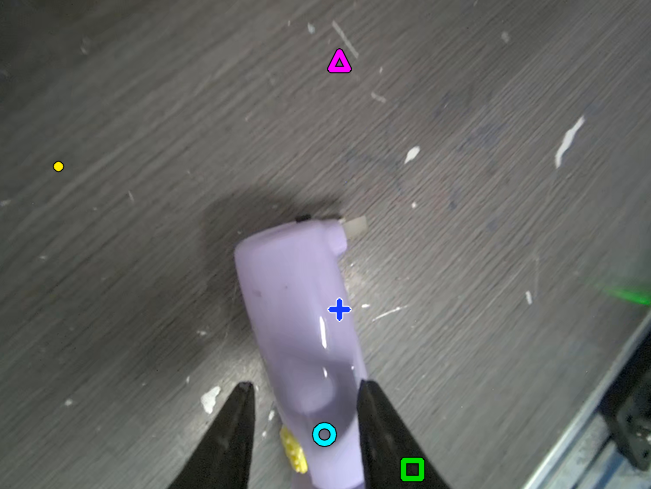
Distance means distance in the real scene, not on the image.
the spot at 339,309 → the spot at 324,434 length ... 1.4 inches
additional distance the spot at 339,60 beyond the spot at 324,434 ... 1.1 inches
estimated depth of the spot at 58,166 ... 3.5 inches
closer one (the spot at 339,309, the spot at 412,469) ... the spot at 412,469
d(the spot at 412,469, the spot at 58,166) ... 5.1 inches
